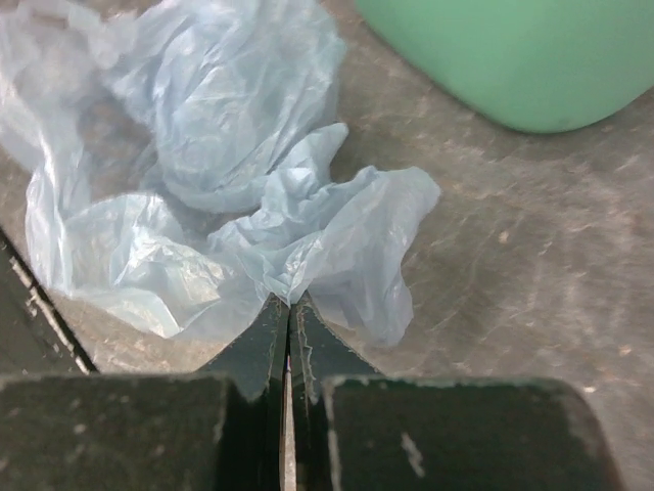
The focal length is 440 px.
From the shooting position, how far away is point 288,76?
171 millimetres

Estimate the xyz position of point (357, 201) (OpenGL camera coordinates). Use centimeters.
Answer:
(0.9, 1.4, -13.6)

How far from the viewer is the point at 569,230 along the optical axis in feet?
0.742

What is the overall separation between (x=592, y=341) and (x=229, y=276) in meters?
0.176

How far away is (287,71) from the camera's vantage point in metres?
0.172

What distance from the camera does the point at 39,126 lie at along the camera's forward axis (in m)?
0.168

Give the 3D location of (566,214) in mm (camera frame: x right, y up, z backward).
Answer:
(119, 16, -228)

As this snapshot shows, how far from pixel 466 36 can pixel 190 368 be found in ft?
0.740

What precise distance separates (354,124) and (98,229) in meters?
0.163

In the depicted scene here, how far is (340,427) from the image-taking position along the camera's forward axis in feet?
0.103

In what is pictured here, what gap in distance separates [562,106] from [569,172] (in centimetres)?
4.1

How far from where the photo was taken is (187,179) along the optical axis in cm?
16.6

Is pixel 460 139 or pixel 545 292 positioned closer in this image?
pixel 545 292

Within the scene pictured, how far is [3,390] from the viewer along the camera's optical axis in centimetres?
3.1

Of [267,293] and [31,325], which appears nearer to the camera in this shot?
[267,293]

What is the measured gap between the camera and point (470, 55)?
0.661ft

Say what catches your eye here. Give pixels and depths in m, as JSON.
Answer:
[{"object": "bag", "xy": [191, 153], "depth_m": 0.164}, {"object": "bin", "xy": [549, 52], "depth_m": 0.179}]

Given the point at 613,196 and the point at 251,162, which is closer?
the point at 251,162
